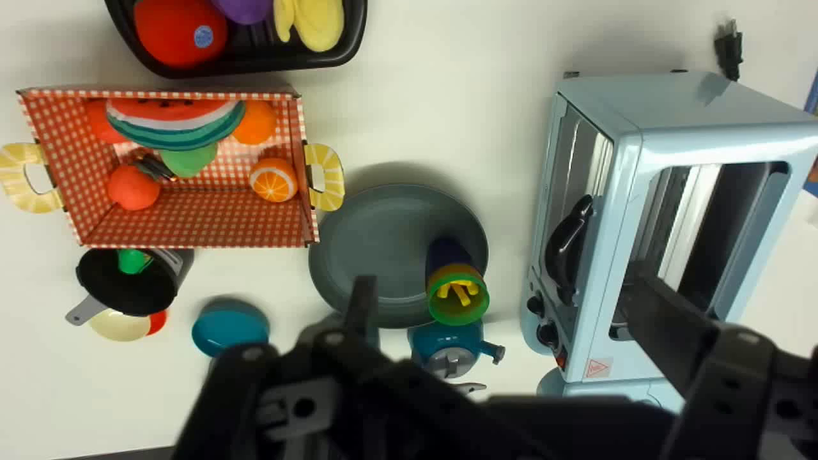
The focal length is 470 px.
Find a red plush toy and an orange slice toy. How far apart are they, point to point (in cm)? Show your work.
Red plush toy: at (176, 35), depth ≈ 44.5 cm
Orange slice toy: at (273, 181), depth ≈ 55.8 cm
Offset across the image ≈ 13.9 cm
Depth offset = 55.8 - 44.5 = 11.3 cm
Total distance = sqrt(offset across the image^2 + depth offset^2) = sqrt(13.9^2 + 11.3^2) = 17.9 cm
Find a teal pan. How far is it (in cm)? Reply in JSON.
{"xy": [229, 327], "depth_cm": 73.5}
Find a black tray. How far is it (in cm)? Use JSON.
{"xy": [268, 62], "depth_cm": 50.8}
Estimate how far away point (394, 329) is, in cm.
75.0
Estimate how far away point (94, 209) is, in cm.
54.3
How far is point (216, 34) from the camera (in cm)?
47.2
